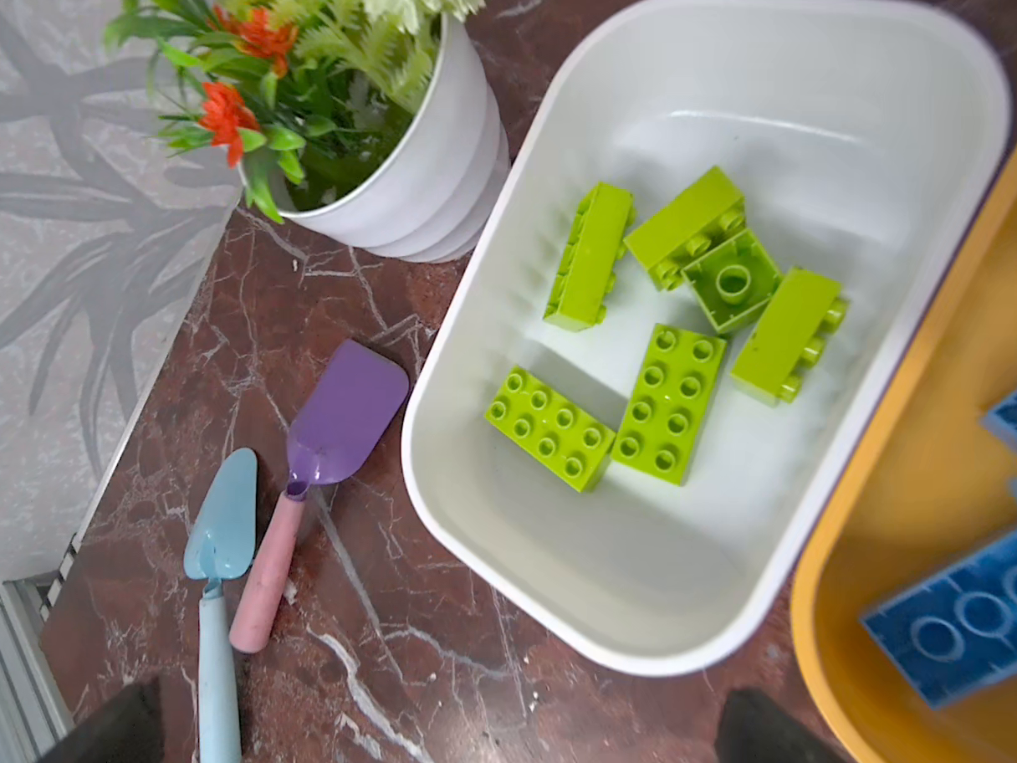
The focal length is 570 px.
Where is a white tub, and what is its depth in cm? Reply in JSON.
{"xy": [692, 55], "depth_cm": 25.6}
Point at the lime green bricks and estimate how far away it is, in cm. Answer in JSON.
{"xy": [666, 402], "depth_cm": 25.6}
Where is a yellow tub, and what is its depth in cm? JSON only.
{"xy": [936, 490], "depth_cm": 21.5}
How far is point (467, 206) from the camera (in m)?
0.30
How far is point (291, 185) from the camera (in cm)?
26.9
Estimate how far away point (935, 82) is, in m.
0.20
